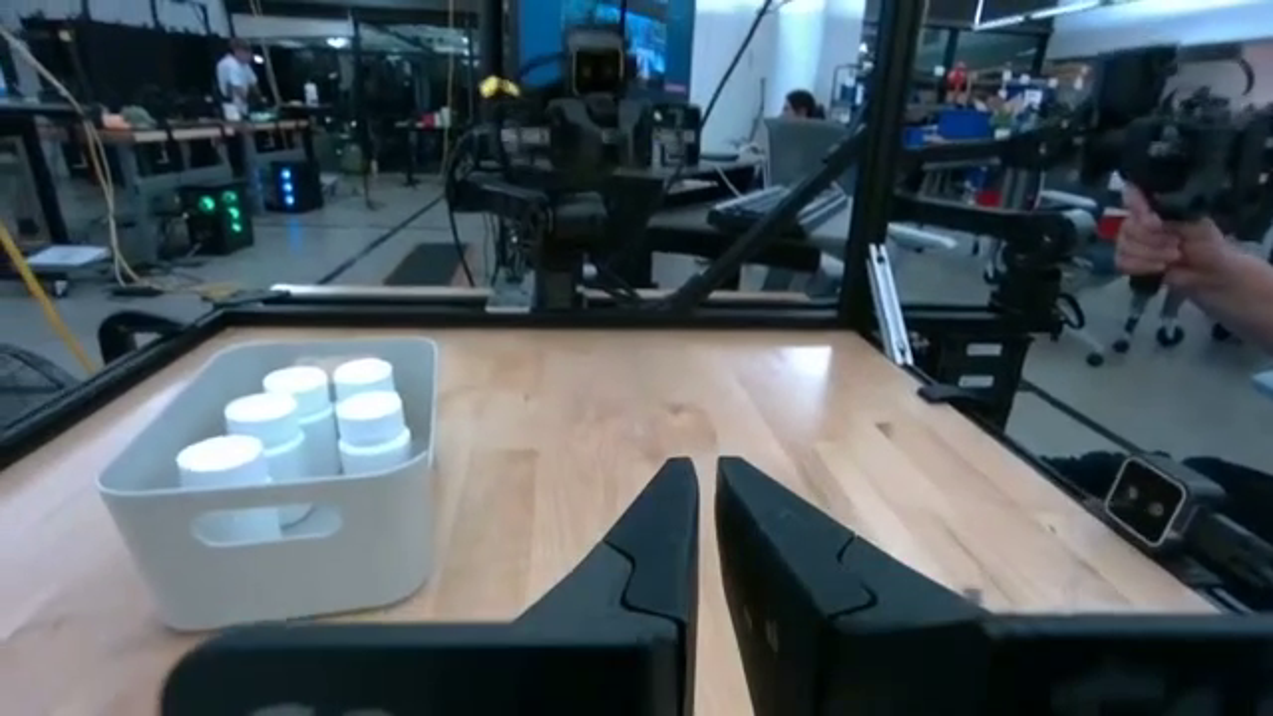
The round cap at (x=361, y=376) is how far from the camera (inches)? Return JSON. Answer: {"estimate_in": 16.1}
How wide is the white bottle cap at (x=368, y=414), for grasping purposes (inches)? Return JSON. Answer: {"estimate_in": 1.4}
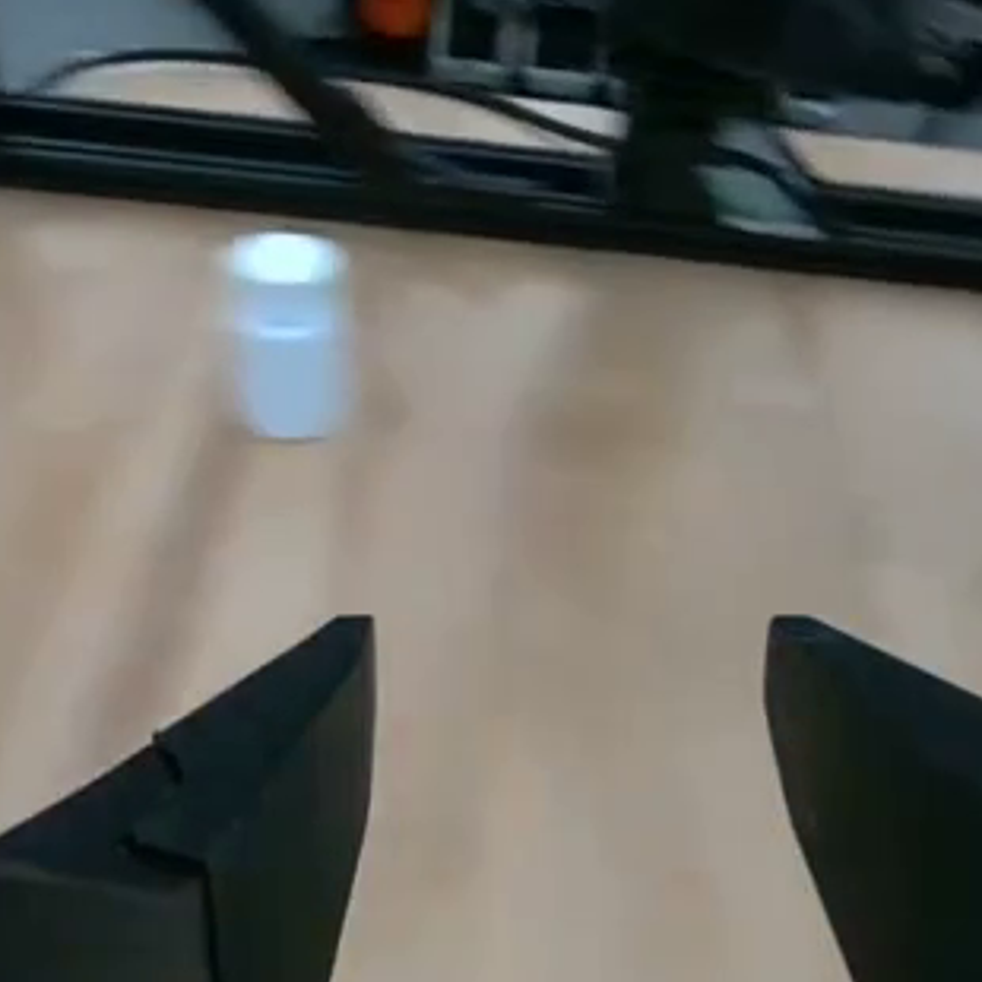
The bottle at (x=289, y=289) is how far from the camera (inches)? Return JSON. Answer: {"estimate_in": 14.2}
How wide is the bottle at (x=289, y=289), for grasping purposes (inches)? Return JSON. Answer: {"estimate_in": 1.6}
